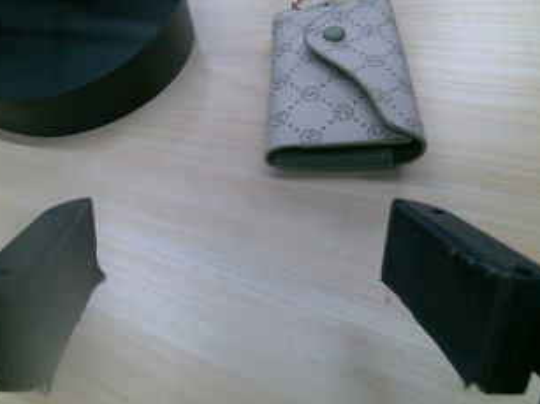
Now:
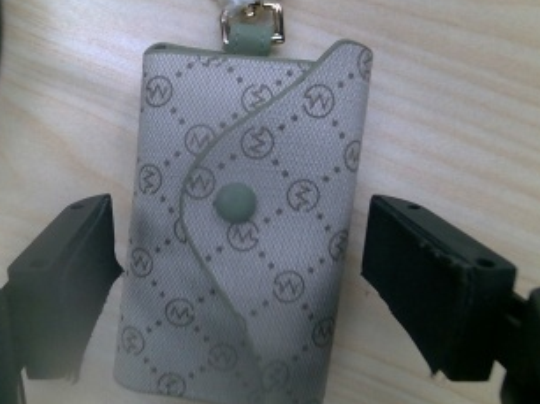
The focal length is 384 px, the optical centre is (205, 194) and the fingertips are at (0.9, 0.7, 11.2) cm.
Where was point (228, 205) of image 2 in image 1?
[330, 32]
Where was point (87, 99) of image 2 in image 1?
[240, 58]
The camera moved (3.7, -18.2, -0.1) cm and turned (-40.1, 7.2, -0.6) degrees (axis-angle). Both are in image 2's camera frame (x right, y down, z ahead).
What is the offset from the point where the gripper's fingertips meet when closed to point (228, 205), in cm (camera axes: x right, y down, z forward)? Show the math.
In image 1: (330, 32)
Lens distortion: small
With the camera's turn undone = (330, 32) rotated by (40.1, -7.2, 0.6) degrees = (375, -519)
Disparity in y = -519 - 205 = -724 px
Pixels from centre = -519 - 194 = -713 px
Depth = (focal length * move down - pixels from centre * move ahead) / disparity = (384 * (-18.2) - (-713) * (-0.1)) / (-724) = (-6988.8 - 71.3) / (-724) = -7060.1 / (-724) = 9.8 cm
Right of the camera = (x - centre x) * depth / focal length = (228 - 205) * 9.8 / 384 = 0.6 cm
Down from the camera = (y - centre y) * depth / focal length = (205 - 194) * 9.8 / 384 = 0.3 cm
Offset = (right, down, depth) - fingertips = (0.6, 0.3, 9.8) - (0.9, 0.7, 11.2) = (-0.3, -0.4, -1.4) cm
If I closed now, would that point be between the fingertips? yes
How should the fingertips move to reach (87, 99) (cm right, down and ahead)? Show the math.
In image 1: (240, 58)
Lens distortion: small
With the camera's turn undone = (240, 58) rotated by (40.1, -7.2, 0.6) degrees = (203, -457)
Disparity in y = -457 - 99 = -556 px
Pixels from centre = -457 - 194 = -651 px
Depth = (focal length * move down - pixels from centre * move ahead) / disparity = (384 * (-18.2) - (-651) * (-0.1)) / (-556) = (-6988.8 - 65.1) / (-556) = -7053.9 / (-556) = 12.7 cm
Right of the camera = (x - centre x) * depth / focal length = (87 - 205) * 12.7 / 384 = -3.9 cm
Down from the camera = (y - centre y) * depth / focal length = (99 - 194) * 12.7 / 384 = -3.1 cm
Offset = (right, down, depth) - fingertips = (-3.9, -3.1, 12.7) - (0.9, 0.7, 11.2) = (-4.8, -3.8, 1.5) cm
If I closed now, would that point be between the fingertips? no
